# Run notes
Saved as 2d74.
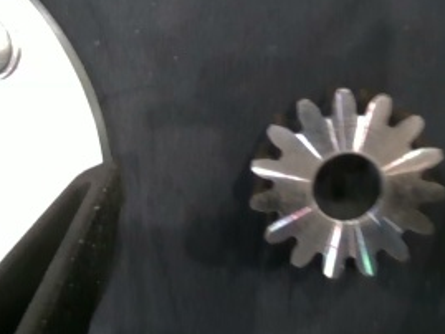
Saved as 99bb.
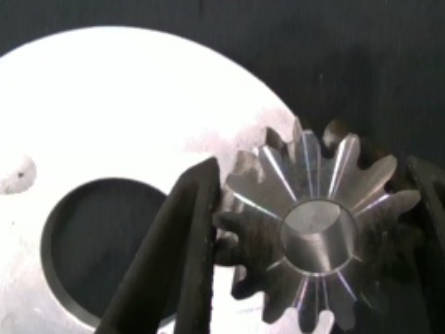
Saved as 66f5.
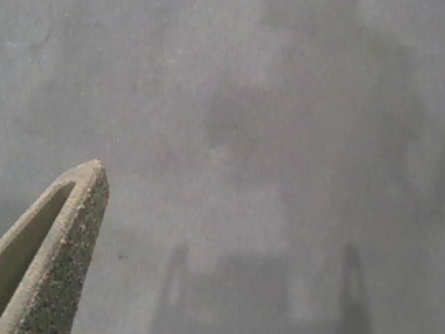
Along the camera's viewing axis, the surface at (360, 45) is 34.0 cm out.
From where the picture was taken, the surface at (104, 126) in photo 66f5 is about 33.7 cm away.
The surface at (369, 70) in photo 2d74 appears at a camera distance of 13.2 cm.
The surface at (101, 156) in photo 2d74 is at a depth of 13.8 cm.
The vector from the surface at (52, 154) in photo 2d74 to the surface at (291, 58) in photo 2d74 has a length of 6.4 cm.
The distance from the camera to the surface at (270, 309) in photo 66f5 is 32.0 cm.
